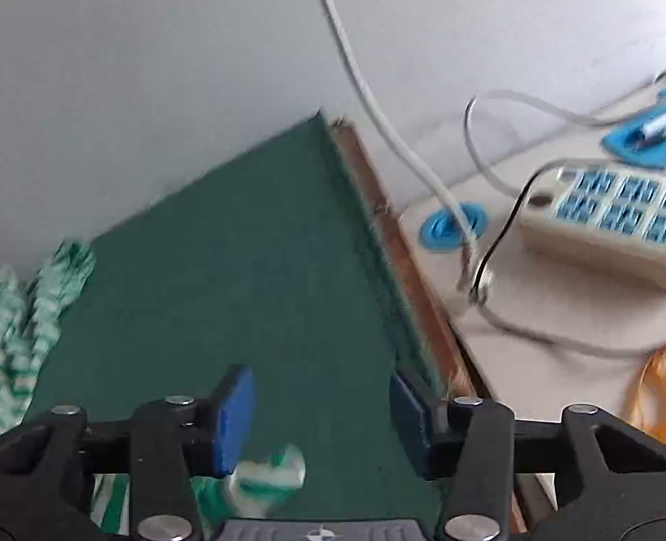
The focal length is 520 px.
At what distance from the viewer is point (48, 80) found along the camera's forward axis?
0.47 meters

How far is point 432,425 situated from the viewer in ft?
0.31

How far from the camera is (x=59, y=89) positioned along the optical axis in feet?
1.57

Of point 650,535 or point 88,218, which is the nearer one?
point 650,535

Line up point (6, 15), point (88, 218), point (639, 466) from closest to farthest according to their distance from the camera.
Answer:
point (639, 466) → point (6, 15) → point (88, 218)

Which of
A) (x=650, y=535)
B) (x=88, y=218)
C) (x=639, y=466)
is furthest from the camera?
(x=88, y=218)

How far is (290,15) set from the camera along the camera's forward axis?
477 mm

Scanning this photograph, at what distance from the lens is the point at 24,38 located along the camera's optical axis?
44.1 cm

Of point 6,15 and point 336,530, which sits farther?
point 6,15

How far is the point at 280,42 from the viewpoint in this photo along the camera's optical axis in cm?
48.9

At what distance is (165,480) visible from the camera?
6.6cm

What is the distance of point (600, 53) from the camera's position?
1.676 feet

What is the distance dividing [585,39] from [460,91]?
0.17 meters

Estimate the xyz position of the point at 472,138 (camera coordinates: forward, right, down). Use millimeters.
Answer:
(542, 153, -143)

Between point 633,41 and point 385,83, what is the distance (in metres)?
0.31

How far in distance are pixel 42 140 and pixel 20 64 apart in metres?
0.09

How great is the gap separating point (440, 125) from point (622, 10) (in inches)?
10.55

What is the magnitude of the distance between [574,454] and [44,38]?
0.57m

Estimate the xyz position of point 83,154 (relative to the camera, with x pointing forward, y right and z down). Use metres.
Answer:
(0.523, -0.279, -0.128)

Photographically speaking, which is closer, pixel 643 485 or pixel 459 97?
pixel 643 485

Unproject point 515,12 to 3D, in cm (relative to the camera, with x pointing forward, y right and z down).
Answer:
(48.9, 20.0, -27.7)

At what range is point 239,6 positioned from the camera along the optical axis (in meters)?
0.47

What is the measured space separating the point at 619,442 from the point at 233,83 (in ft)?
1.66
